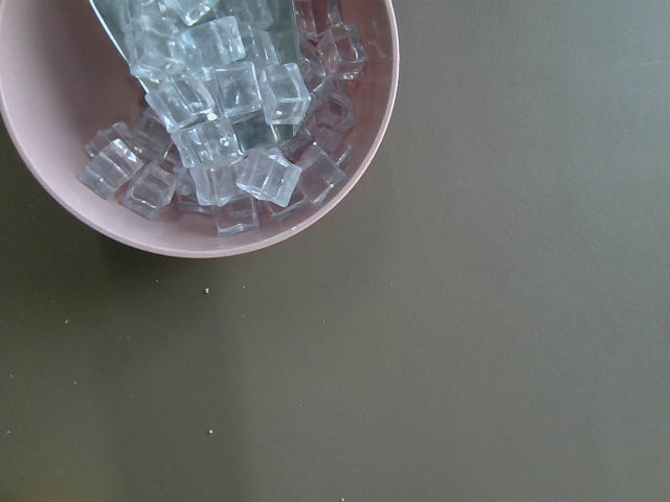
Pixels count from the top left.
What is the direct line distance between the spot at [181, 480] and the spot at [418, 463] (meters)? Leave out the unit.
0.169
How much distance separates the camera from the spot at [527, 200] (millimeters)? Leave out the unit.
346
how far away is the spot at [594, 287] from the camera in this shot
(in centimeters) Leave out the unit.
35.0
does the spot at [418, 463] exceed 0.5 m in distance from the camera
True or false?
False
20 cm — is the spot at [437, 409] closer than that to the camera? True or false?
False
